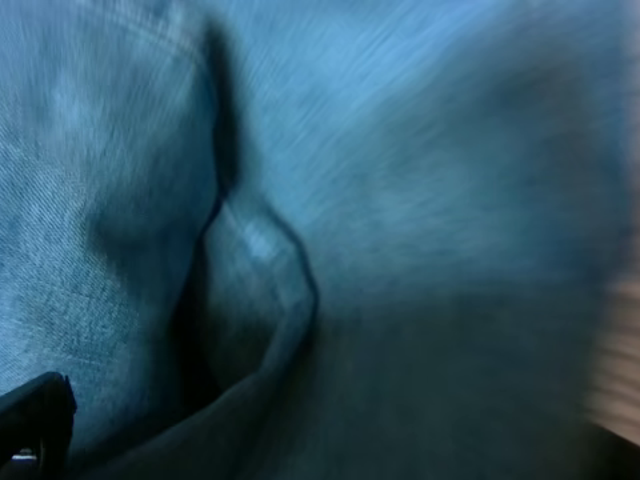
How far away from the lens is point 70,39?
0.503 feet

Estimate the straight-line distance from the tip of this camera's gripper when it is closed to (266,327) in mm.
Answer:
60

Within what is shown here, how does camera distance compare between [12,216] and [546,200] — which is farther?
[12,216]

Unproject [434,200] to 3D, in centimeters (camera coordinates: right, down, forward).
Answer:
(3.6, -1.3, 14.3)

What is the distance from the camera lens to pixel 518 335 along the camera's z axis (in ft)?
0.464

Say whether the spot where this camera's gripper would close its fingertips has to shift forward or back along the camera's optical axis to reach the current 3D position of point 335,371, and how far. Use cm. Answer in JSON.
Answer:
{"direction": "forward", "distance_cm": 5.3}

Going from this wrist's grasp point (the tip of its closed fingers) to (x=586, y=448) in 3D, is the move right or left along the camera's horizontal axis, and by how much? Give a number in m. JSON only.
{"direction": "right", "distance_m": 0.049}

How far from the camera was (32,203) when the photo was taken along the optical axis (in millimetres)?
158

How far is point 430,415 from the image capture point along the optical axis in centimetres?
14.2

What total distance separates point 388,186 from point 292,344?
2.48 inches

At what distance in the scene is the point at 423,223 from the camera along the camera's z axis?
145mm

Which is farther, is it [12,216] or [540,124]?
[12,216]

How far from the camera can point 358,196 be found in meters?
0.148

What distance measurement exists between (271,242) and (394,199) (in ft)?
0.148

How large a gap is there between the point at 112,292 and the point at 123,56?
0.087 meters

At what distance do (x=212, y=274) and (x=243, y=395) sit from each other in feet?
0.149

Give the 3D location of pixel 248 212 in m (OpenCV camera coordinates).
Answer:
(-0.026, -0.010, 0.157)

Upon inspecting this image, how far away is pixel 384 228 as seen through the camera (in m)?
0.148

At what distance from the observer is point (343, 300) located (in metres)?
0.152

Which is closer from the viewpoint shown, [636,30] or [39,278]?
[636,30]

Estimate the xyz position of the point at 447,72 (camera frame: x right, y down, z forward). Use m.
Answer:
(0.038, -0.050, 0.134)

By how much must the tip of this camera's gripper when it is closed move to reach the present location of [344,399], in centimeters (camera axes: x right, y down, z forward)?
(1.8, 1.8, 5.0)

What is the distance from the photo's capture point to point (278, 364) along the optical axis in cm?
14.8

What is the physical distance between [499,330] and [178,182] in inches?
4.66

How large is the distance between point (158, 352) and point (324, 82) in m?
0.109
